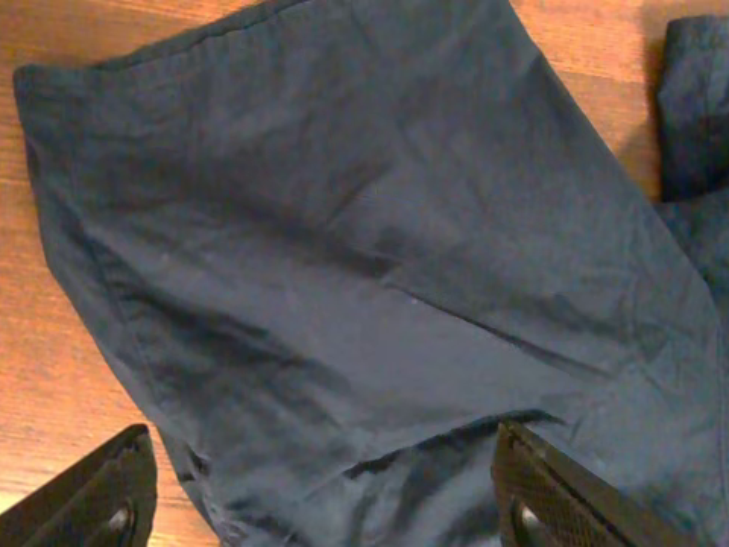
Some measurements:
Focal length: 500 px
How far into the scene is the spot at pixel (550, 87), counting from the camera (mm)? It's about 290 mm away.
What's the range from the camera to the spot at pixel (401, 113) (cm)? I'd say 27.9 cm.
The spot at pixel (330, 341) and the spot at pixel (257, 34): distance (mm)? Roughly 175 mm in a straight line.
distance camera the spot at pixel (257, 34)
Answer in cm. Roughly 27.2 cm.
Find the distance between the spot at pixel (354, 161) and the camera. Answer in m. Around 0.273 m.
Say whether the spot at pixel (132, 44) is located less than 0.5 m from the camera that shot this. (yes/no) Yes.
